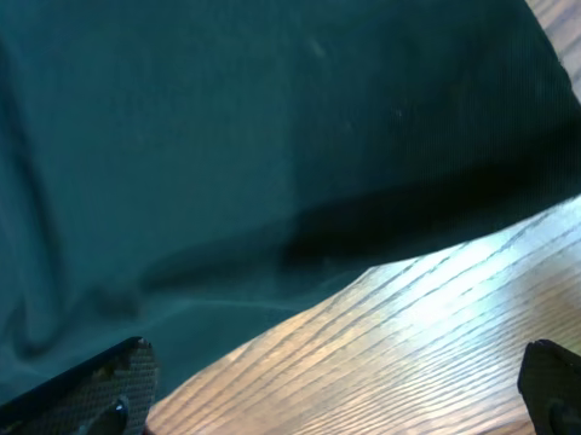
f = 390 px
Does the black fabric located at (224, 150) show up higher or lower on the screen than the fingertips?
Higher.
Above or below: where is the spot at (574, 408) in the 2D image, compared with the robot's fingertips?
Below.
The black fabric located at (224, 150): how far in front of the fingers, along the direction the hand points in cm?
10.2 cm.
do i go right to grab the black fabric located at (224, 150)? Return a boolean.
False
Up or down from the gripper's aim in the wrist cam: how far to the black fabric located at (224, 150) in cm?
2.4 cm up.
